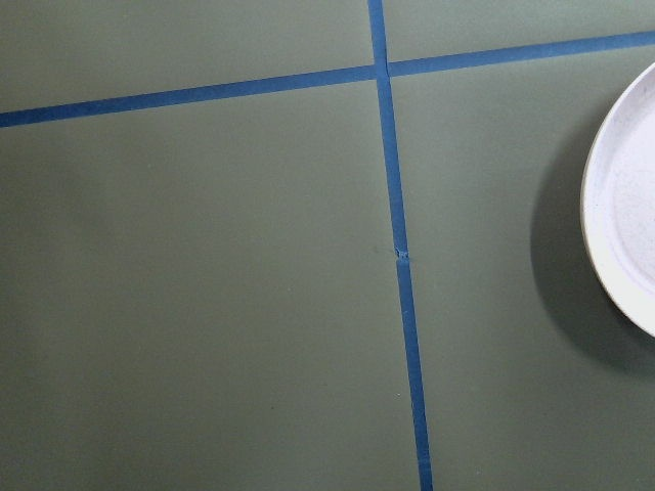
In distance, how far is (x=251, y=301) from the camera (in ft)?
1.153

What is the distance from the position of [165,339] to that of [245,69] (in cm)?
20.3

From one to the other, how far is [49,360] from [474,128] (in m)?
0.355

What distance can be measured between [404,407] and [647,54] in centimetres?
31.0

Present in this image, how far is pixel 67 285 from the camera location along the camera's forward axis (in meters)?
0.347

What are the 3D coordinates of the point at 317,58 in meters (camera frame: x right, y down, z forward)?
(-0.007, -0.132, 0.330)

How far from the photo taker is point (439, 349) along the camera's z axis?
35.9cm

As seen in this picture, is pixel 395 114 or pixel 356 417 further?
pixel 356 417

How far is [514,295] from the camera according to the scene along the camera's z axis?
355 millimetres

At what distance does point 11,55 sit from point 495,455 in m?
0.459

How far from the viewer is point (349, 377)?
1.183ft

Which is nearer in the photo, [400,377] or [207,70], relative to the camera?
[207,70]

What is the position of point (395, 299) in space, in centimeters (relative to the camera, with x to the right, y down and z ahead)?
(5.0, 3.8, 35.4)

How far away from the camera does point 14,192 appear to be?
1.107ft

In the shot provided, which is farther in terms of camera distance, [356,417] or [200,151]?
[356,417]

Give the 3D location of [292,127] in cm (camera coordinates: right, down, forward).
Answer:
(-2.5, -8.5, 33.6)

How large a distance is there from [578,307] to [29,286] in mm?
407

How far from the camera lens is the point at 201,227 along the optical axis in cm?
34.4

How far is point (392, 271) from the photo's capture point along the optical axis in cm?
35.1

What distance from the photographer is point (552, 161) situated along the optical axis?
13.53 inches

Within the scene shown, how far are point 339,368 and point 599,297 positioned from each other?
0.665ft
